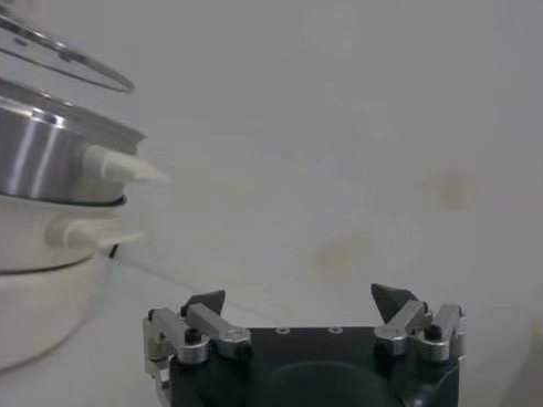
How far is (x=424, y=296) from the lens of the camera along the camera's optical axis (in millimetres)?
610

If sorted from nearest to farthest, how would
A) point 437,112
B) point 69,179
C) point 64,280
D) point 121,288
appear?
point 69,179 → point 64,280 → point 121,288 → point 437,112

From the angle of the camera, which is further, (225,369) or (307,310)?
(307,310)

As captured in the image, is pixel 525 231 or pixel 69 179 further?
pixel 525 231

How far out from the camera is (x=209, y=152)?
64.1 cm

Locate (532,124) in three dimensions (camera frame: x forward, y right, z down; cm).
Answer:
(59.1, 43.6, -13.2)

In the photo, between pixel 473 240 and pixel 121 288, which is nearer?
pixel 121 288

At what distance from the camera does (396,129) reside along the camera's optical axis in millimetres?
607

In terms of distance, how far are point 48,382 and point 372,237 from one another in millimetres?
481

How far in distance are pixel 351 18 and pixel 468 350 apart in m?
0.600

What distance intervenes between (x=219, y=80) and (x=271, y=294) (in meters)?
0.384

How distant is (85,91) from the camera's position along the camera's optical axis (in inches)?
26.15

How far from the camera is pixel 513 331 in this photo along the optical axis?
23.59 inches

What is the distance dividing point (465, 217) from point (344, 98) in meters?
0.285

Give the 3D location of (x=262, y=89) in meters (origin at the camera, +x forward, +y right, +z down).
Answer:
(0.635, -0.015, -0.198)

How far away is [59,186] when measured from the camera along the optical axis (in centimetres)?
27.8

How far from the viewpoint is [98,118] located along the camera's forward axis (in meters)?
0.299

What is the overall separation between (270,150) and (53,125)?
1.301 ft

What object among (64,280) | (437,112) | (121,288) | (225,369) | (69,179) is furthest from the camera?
(437,112)

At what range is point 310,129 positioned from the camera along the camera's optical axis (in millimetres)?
619

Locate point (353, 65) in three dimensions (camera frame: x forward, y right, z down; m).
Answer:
(0.612, 0.138, -0.231)

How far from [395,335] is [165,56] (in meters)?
0.642

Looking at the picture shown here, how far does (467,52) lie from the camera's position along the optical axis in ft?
1.955
